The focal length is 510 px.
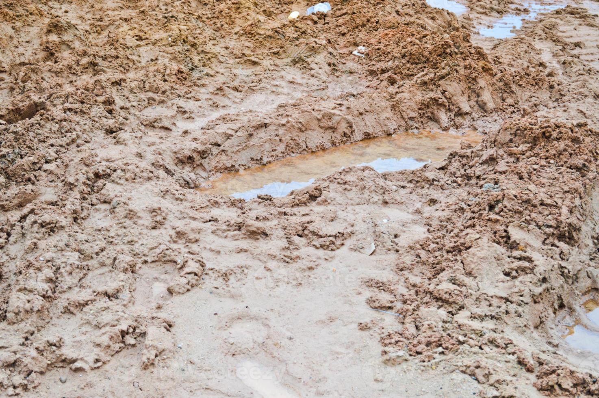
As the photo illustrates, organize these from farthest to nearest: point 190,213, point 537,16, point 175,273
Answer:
point 537,16, point 190,213, point 175,273

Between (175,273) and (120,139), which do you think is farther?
(120,139)

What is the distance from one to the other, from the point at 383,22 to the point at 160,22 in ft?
12.3

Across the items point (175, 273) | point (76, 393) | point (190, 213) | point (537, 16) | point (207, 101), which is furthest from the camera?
point (537, 16)

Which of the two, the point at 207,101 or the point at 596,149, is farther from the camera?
the point at 207,101

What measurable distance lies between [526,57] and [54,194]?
7.92 meters

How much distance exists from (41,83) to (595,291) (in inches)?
260

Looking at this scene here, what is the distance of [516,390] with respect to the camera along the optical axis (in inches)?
117

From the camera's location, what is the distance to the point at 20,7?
768cm

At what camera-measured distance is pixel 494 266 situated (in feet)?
13.3

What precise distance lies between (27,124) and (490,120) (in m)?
6.33

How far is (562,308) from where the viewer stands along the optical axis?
13.2 ft

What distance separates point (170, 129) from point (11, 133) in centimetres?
178

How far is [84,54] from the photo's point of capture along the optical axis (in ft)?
23.5

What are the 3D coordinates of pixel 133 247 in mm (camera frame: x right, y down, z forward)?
(-1413, 413, 4367)

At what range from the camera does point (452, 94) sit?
785 centimetres

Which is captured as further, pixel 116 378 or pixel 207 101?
pixel 207 101

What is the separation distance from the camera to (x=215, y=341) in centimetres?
357

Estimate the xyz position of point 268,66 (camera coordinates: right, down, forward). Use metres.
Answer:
(-0.47, -2.04, 7.91)

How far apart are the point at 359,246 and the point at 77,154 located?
3.26 meters

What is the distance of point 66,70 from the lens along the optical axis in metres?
6.85

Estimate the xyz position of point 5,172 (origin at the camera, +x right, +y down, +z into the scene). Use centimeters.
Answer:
(-292, -26, 509)

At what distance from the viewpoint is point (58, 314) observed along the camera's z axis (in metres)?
3.66
